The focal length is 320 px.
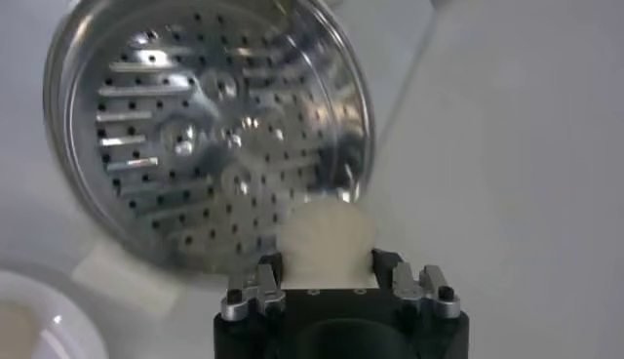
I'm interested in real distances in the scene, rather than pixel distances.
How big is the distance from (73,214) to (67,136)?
6.87 inches

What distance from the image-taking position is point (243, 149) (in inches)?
14.82

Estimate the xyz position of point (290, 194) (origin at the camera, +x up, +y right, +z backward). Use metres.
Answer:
(-0.011, -0.030, -0.402)

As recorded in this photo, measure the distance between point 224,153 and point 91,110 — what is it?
131 mm

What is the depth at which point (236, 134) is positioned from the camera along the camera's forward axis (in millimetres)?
371

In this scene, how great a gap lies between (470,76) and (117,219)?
56.6 centimetres

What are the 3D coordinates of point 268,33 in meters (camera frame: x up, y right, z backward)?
(0.182, -0.055, -0.383)

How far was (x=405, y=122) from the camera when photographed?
0.622 metres

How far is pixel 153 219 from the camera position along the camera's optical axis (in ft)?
1.082

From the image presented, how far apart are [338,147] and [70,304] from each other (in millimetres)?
373

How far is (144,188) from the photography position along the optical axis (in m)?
0.325

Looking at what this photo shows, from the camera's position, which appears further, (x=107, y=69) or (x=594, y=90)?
(x=594, y=90)

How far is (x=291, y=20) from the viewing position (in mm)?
373

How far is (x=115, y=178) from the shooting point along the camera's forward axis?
12.20 inches

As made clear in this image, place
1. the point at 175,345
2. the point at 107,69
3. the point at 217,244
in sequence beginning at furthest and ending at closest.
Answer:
the point at 175,345 > the point at 217,244 > the point at 107,69

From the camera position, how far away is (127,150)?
316 millimetres

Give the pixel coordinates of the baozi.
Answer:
(325, 242)
